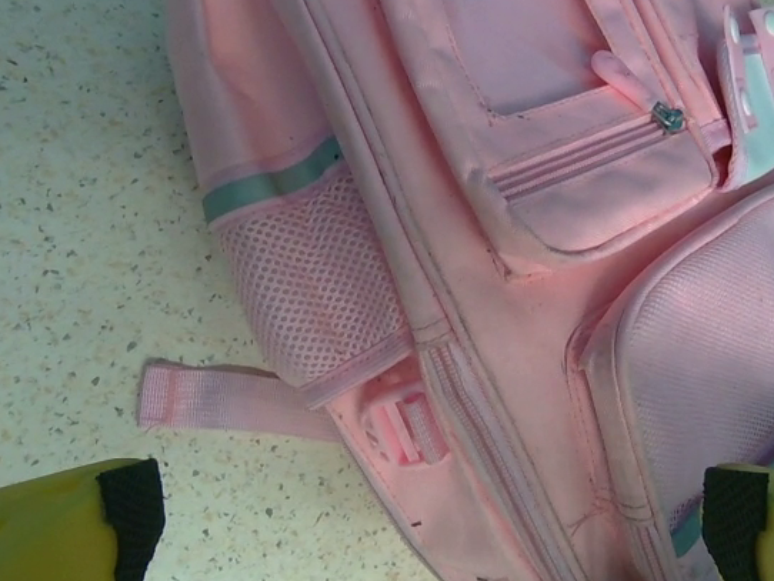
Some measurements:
Which is closer to the manipulator's fingertips, the backpack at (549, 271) or the zip at (463, 393)? Answer in a sentence.
Answer:
The hand is nearer to either the backpack or the zip at (463, 393), and that one is the zip.
